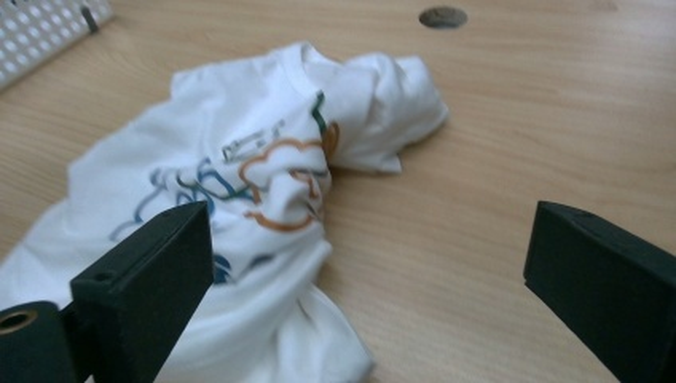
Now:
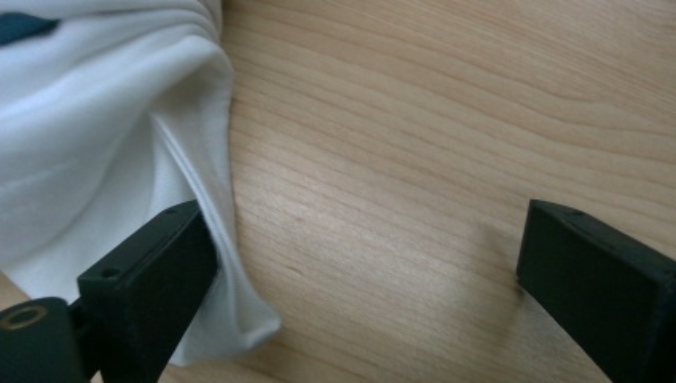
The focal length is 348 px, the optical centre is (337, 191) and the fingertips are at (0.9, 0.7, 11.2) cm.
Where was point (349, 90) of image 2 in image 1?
[398, 260]
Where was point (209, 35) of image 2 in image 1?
[323, 236]
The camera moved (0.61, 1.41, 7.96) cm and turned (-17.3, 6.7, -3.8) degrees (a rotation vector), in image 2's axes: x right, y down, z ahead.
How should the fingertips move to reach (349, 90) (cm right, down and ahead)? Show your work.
Same point in image 1: (398, 260)
Lens distortion: small
Corrected for the turn = (398, 260) rotated by (17.3, -6.7, 3.8) degrees = (355, 156)
Shift in y = 156 − 90 = 66 px
Pixels from centre = 156 − 191 = -35 px
Depth = (focal length × move down − pixels from centre × move ahead) ÷ shift = (348 × 1.41 − (-35) × 7.96) ÷ 66 = (490.68 − (-278.6)) ÷ 66 = 769.28 ÷ 66 = 11.7 cm
Right of the camera = (x − centre x) × depth ÷ focal length = (349 − 337) × 11.7 ÷ 348 = 0.4 cm
Down from the camera = (y − centre y) × depth ÷ focal length = (90 − 191) × 11.7 ÷ 348 = -3.4 cm
Offset = (right, down, depth) − fingertips = (0.4, -3.4, 11.7) − (0.9, 0.7, 11.2) = (-0.5, -4.1, 0.5) cm
Between the fingers? no
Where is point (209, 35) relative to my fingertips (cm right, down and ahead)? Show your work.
Same point in image 1: (323, 236)
Lens distortion: small
Corrected for the turn = (323, 236) rotated by (17.3, -6.7, 3.8) degrees = (282, 127)
Shift in y = 127 − 35 = 92 px
Pixels from centre = 127 − 191 = -64 px
Depth = (focal length × move down − pixels from centre × move ahead) ÷ shift = (348 × 1.41 − (-64) × 7.96) ÷ 92 = (490.68 − (-509.44)) ÷ 92 = 1000.12 ÷ 92 = 10.9 cm
Right of the camera = (x − centre x) × depth ÷ focal length = (209 − 337) × 10.9 ÷ 348 = -4.0 cm
Down from the camera = (y − centre y) × depth ÷ focal length = (35 − 191) × 10.9 ÷ 348 = -4.9 cm
Offset = (right, down, depth) − fingertips = (-4.0, -4.9, 10.9) − (0.9, 0.7, 11.2) = (-4.9, -5.6, -0.3) cm
Between the fingers? no
